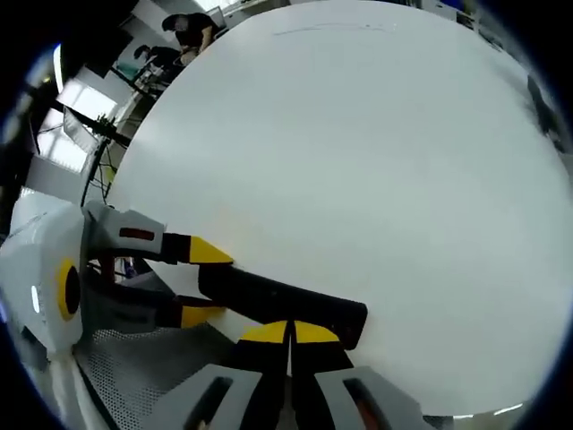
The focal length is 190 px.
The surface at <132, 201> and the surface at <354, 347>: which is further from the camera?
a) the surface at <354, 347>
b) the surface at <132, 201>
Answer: b)
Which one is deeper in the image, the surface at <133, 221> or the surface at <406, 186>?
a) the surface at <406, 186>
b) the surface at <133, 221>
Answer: a)
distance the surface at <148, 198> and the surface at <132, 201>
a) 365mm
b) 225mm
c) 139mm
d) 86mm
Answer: d)
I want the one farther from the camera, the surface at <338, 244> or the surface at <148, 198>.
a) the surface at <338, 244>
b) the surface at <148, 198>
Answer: b)
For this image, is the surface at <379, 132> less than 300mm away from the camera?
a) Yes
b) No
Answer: a)
